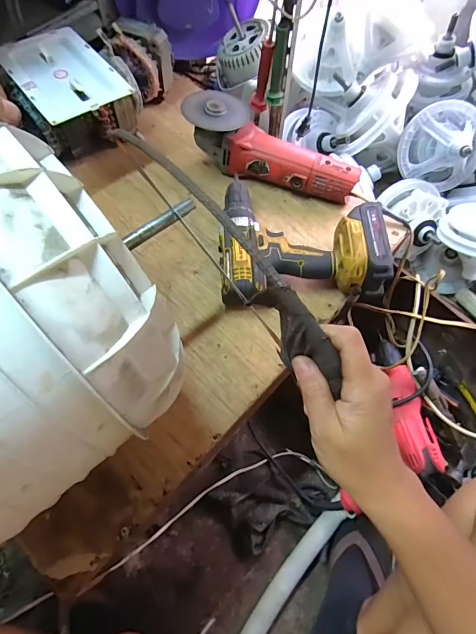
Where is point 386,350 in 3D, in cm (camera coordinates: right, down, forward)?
(25.9, 5.8, 66.1)

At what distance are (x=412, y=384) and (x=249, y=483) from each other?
0.334m

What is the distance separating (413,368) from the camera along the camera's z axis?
62.6 centimetres

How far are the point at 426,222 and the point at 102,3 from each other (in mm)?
680

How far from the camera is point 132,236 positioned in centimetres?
36.0

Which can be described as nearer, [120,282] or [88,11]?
[120,282]

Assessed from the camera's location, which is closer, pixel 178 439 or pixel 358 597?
pixel 178 439

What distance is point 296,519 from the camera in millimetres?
690

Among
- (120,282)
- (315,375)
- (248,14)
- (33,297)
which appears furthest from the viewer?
(248,14)

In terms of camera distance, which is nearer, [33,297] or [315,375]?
[33,297]

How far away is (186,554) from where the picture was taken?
2.223 feet

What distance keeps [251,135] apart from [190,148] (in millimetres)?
126

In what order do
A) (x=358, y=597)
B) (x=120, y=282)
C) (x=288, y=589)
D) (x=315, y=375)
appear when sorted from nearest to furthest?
1. (x=120, y=282)
2. (x=315, y=375)
3. (x=358, y=597)
4. (x=288, y=589)

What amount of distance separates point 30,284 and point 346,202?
20.60 inches

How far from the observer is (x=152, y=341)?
264mm

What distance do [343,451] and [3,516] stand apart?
226 millimetres

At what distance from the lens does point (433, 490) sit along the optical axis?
616mm

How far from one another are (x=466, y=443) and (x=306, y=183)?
1.677ft

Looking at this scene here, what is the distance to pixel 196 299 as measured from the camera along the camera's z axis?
526 mm

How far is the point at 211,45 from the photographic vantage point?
0.756 m

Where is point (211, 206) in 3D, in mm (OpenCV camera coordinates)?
(-19, -82, 282)

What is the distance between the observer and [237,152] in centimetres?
57.4

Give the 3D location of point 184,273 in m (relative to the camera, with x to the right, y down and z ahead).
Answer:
(-0.077, -0.062, 0.541)
